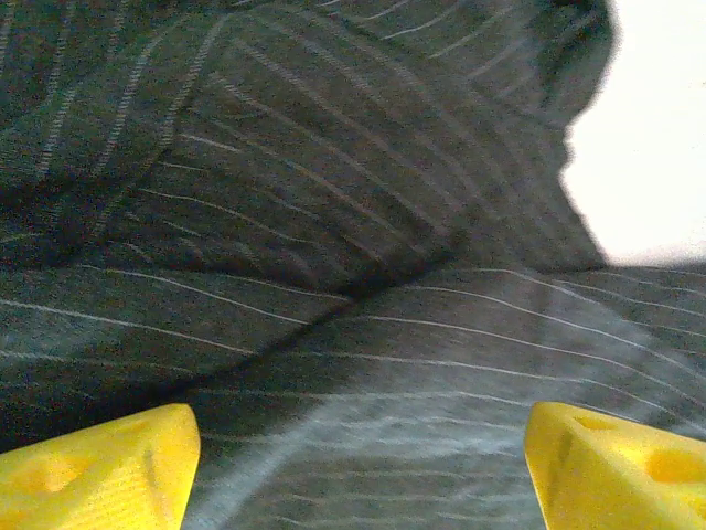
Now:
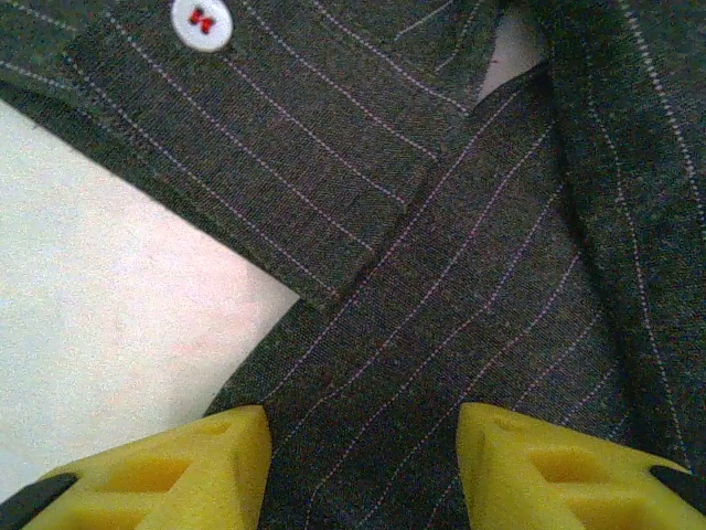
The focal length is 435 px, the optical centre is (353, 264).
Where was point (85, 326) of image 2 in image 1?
out of view
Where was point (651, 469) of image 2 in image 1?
on the gripper
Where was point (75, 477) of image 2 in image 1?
on the gripper
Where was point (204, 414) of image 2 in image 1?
on the gripper
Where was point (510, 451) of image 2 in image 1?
on the gripper
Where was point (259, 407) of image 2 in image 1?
on the gripper
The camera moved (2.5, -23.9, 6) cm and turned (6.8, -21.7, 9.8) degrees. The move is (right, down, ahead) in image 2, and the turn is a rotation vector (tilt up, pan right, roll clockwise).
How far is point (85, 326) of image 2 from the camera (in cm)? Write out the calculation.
In image 1: out of view, so can't triangulate
Estimated depth ~ 9.1 cm
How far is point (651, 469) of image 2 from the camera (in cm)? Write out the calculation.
In image 1: it moves with the camera, so can't triangulate
Estimated depth ~ 6.3 cm
